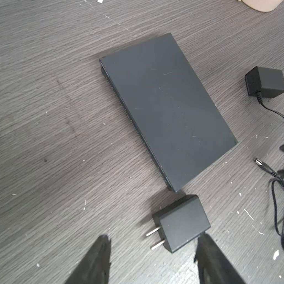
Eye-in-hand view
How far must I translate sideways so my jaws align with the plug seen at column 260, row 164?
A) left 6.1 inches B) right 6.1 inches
B

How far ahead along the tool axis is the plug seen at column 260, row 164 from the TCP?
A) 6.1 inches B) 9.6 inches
A

